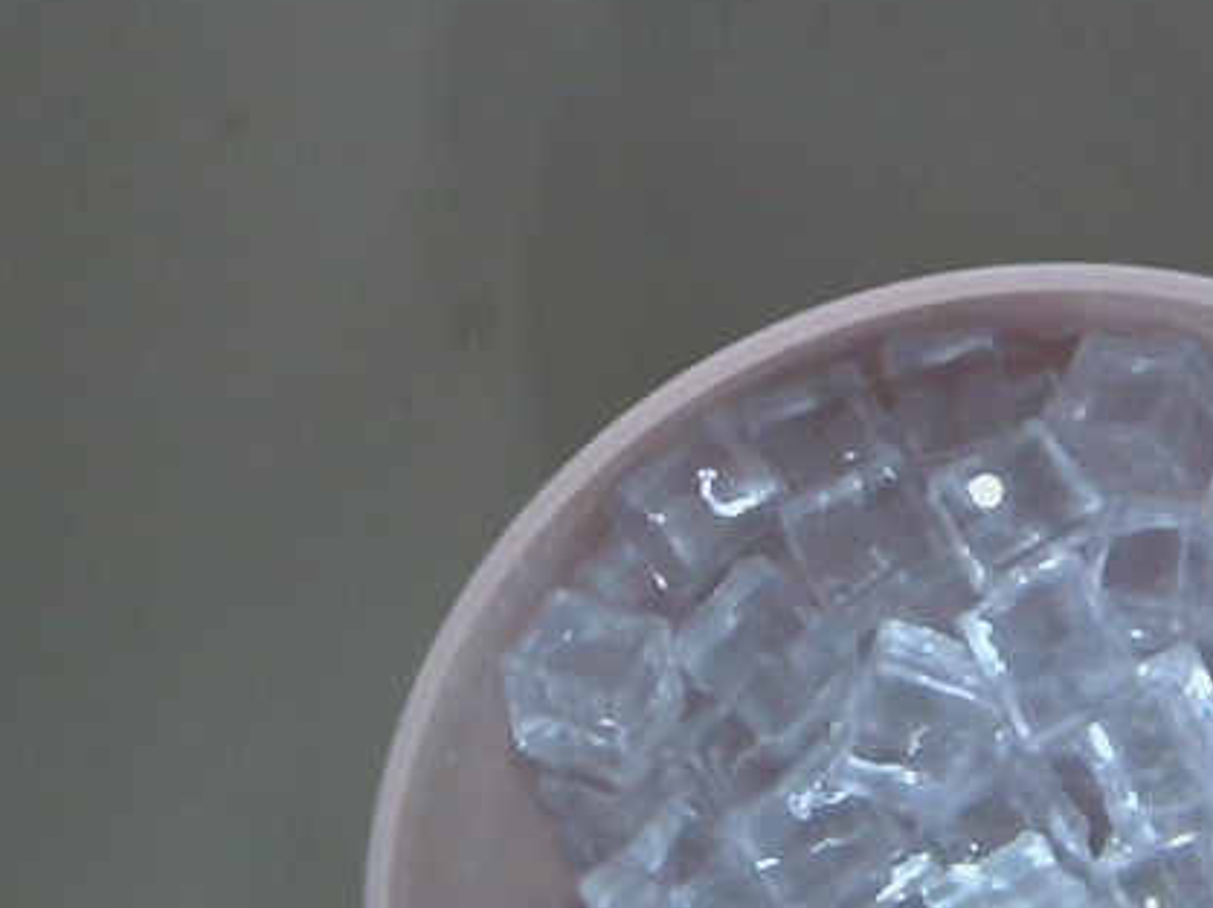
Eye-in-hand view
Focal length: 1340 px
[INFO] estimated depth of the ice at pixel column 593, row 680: 8.8 inches
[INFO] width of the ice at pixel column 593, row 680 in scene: 1.2 inches
